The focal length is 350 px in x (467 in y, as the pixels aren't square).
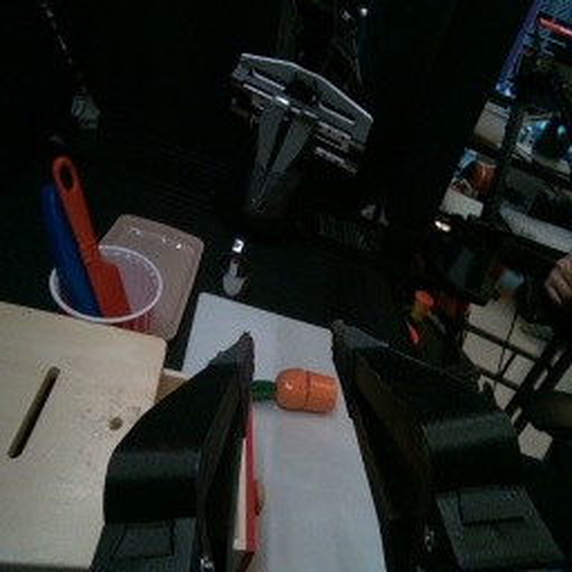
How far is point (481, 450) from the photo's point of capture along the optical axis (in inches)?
2.82

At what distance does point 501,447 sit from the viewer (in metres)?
0.072

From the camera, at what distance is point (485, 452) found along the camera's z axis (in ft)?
0.235

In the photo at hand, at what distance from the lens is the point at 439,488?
7.1 centimetres

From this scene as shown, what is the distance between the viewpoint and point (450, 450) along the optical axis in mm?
71

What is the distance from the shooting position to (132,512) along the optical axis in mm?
69

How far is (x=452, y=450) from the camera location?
0.234ft

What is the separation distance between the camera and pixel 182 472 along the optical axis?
7.0 centimetres

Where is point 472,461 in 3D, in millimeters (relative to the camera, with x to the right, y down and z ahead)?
(38, 27, 71)

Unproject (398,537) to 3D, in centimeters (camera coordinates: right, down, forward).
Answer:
(3.2, 5.3, 9.9)

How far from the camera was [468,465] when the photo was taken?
0.234 ft
